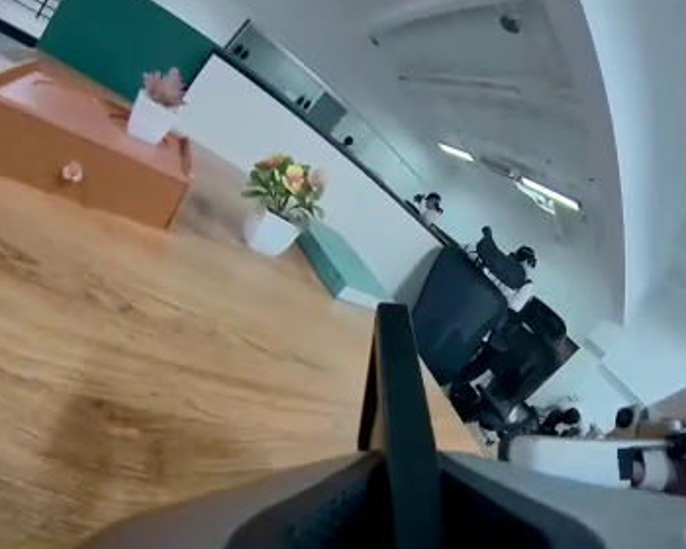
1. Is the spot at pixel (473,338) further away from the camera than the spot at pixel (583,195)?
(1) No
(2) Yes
1
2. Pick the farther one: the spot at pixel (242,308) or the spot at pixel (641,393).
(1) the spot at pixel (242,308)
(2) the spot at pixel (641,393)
2
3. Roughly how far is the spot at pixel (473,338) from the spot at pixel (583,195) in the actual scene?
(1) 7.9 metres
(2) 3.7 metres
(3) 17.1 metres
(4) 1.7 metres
2
